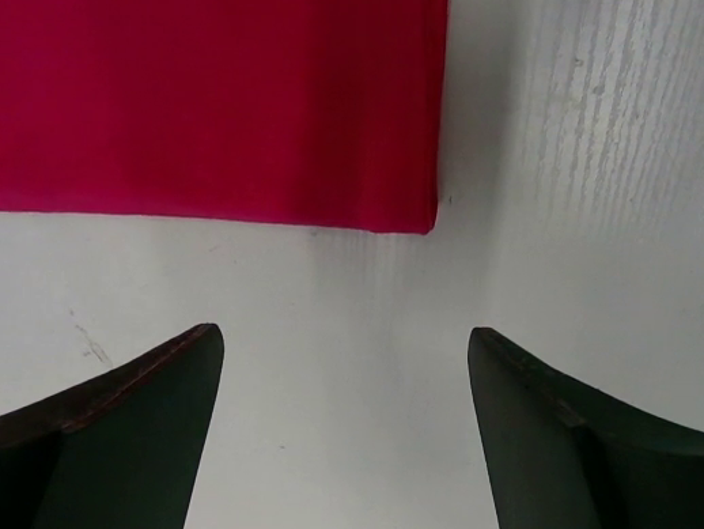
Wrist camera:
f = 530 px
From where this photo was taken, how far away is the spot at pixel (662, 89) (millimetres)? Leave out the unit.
156
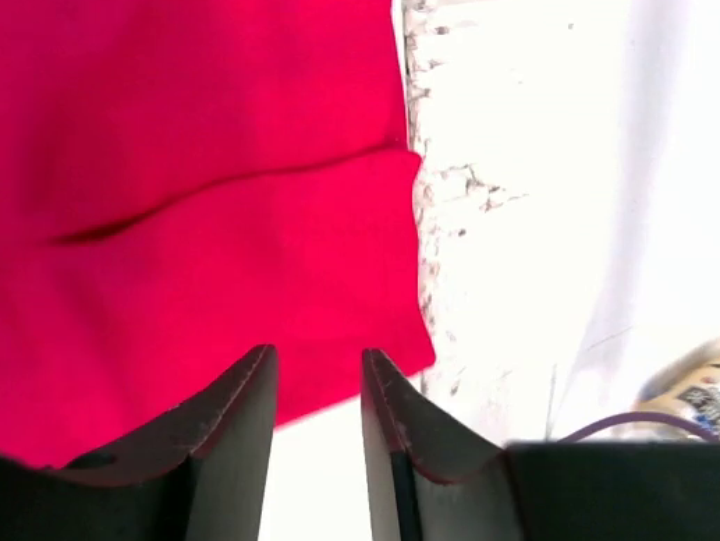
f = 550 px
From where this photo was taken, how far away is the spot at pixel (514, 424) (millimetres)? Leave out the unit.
409
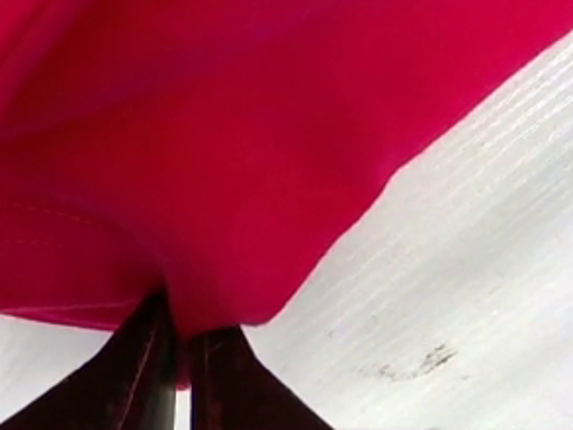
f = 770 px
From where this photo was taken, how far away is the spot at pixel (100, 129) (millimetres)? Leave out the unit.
119
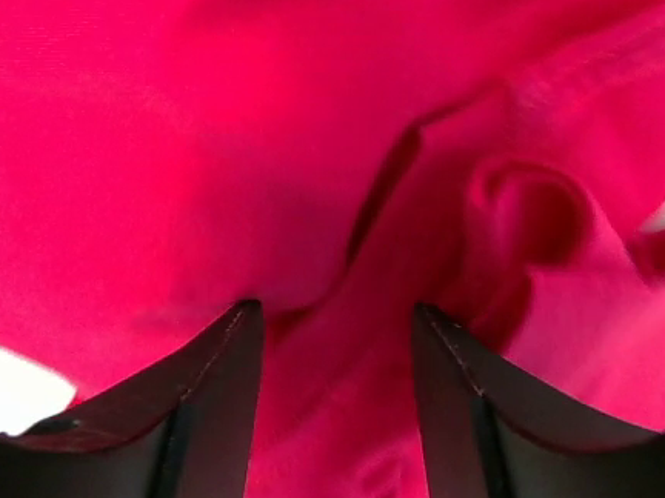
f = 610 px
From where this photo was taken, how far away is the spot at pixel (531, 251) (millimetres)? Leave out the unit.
137
